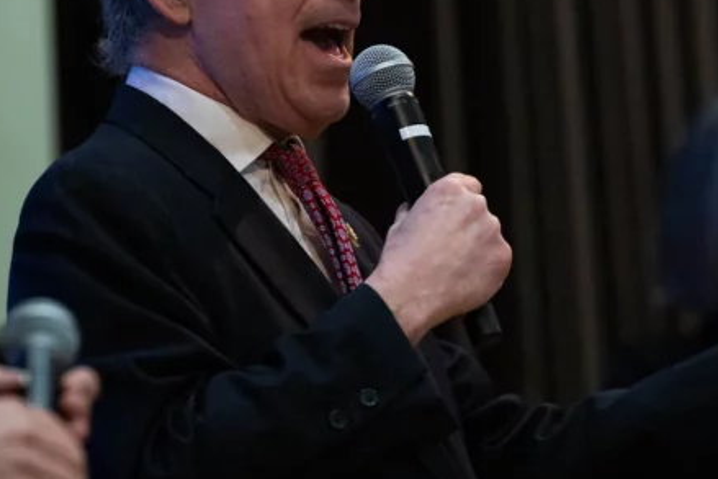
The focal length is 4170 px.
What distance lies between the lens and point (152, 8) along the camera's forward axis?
165 inches

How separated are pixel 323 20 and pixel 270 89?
84mm

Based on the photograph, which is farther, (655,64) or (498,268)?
(655,64)

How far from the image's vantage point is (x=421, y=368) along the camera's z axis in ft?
11.6

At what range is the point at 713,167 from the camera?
719 centimetres

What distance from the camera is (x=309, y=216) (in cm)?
415

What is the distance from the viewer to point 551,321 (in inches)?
355

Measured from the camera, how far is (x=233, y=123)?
4067mm

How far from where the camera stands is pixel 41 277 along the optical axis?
380cm

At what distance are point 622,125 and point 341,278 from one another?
209 inches

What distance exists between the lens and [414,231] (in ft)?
12.0

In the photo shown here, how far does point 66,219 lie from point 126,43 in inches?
19.7

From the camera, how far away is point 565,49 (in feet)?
30.3

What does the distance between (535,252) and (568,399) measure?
0.37 meters

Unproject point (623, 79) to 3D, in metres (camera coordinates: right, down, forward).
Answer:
(0.60, -0.36, 9.42)

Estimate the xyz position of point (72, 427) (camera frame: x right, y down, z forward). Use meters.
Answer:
(-0.20, 0.13, 2.98)

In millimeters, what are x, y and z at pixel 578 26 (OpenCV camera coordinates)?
(489, -475, 9327)

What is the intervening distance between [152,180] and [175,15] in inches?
11.7

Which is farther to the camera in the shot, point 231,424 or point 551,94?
point 551,94

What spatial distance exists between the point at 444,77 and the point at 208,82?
15.8 ft

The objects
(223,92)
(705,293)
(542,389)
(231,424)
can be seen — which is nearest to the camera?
(231,424)

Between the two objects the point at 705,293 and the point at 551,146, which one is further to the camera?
the point at 551,146

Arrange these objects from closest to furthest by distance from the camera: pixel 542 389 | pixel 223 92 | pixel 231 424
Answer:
pixel 231 424, pixel 223 92, pixel 542 389
